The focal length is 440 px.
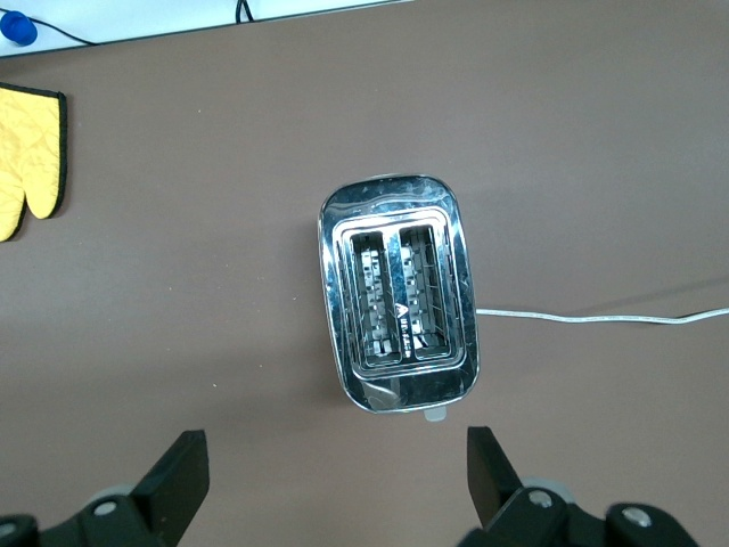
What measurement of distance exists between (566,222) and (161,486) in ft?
2.113

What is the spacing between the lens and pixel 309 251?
64.1cm

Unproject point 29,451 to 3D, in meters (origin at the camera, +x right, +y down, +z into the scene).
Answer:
(-0.493, 0.257, 0.637)

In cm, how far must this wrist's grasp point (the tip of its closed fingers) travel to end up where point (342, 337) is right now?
29.9

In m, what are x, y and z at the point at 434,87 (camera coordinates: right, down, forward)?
(0.098, -0.274, 0.641)

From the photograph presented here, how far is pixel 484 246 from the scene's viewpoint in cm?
64.2

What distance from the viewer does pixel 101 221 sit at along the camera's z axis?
0.639 meters

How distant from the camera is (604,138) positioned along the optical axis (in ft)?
2.104

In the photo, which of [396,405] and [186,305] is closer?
[396,405]

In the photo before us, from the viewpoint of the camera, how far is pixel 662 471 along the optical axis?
25.34 inches

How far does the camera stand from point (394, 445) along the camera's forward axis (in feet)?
2.110

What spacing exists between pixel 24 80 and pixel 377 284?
0.603 metres

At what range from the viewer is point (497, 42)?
0.641 m

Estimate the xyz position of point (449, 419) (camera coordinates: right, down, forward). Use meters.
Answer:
(0.120, 0.211, 0.643)

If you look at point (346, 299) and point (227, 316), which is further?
point (227, 316)

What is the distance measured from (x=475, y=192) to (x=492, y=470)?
0.564m

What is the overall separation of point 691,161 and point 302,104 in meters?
0.578

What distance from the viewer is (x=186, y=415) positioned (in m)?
0.640

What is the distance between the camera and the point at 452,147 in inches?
25.24

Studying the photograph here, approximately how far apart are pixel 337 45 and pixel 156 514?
0.660 metres

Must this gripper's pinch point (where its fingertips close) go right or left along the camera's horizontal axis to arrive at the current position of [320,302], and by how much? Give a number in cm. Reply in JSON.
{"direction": "left", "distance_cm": 5.7}

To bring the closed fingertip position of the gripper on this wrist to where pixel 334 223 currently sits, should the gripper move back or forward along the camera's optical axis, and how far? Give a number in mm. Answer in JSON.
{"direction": "forward", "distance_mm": 296}

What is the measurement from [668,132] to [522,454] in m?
0.518

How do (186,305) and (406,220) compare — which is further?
(186,305)

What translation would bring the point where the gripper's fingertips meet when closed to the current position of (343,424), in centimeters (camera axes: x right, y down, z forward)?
(-2.4, 15.8, 47.9)
